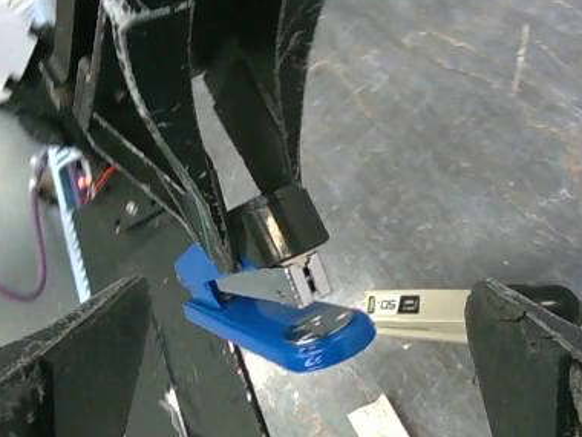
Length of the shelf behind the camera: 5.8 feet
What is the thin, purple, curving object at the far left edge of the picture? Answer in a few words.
A purple cable
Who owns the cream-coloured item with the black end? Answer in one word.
Unknown
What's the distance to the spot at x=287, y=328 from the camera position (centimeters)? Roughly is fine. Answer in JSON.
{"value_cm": 24}
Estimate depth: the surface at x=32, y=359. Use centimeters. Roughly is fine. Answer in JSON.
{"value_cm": 9}
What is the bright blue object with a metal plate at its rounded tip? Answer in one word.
Stapler
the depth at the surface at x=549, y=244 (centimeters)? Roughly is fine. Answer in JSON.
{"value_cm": 43}
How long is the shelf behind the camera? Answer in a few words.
5.8 feet
